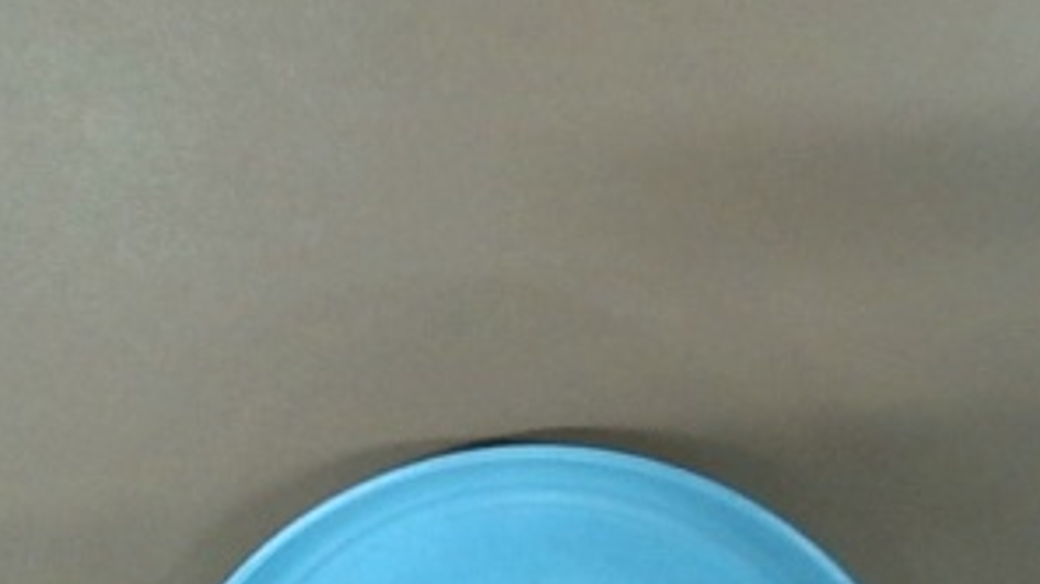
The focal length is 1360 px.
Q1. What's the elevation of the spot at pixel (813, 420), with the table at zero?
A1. Its height is 0.0 centimetres.

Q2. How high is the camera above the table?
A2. The camera is at 34.1 centimetres.

